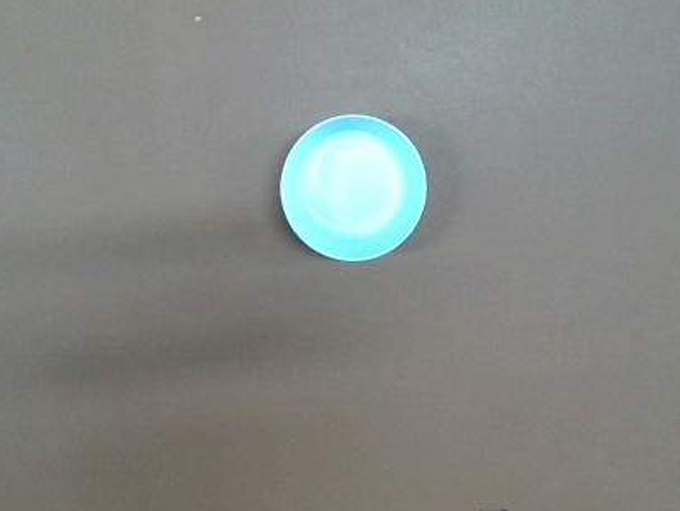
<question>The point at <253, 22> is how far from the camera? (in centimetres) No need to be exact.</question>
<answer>roughly 55cm</answer>
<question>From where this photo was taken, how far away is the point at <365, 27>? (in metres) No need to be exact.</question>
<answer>roughly 0.55m</answer>
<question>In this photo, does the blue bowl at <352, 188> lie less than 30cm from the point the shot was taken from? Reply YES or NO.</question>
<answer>NO</answer>
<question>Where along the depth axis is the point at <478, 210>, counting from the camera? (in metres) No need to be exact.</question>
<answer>roughly 0.58m</answer>
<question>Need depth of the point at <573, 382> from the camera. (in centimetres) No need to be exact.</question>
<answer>roughly 61cm</answer>
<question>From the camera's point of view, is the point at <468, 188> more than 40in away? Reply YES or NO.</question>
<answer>NO</answer>
